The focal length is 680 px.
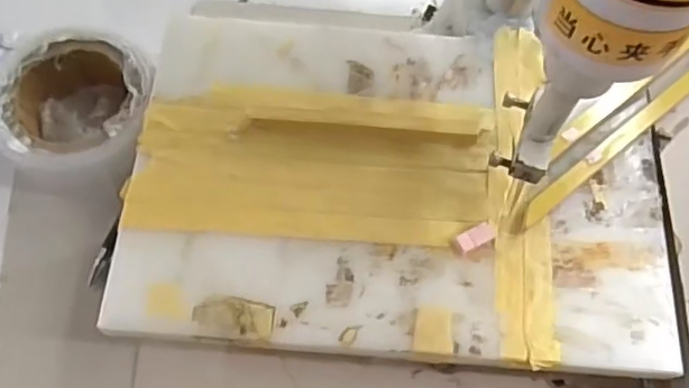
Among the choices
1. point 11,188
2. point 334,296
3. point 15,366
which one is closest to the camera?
point 334,296

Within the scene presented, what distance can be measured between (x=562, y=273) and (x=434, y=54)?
0.498ft

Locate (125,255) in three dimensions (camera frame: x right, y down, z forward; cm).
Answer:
(-11.6, 3.2, 36.0)

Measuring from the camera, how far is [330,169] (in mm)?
380

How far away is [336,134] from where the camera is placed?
0.39 m

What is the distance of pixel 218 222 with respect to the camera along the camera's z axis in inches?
14.43

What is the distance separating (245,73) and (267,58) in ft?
0.06

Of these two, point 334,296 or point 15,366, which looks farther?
point 15,366

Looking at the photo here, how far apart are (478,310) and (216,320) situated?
0.446 feet

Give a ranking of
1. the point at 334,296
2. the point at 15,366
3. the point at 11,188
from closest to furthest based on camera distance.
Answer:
the point at 334,296
the point at 15,366
the point at 11,188

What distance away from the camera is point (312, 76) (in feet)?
1.33

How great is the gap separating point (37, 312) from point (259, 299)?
150 millimetres

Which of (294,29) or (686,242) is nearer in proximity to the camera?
(686,242)

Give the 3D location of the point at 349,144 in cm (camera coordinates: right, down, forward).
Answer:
(0.3, -2.9, 38.5)

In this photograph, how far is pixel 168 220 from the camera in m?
0.37

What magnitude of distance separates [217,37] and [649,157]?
26.5 cm

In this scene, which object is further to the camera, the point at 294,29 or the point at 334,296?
the point at 294,29

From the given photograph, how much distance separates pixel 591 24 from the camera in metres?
0.23

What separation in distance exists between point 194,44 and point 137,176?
0.291ft

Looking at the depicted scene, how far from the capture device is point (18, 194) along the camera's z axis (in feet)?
1.41

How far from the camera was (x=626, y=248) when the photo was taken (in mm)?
367

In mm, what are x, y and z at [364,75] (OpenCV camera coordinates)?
(12, -71, 407)

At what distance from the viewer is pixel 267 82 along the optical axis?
402 millimetres
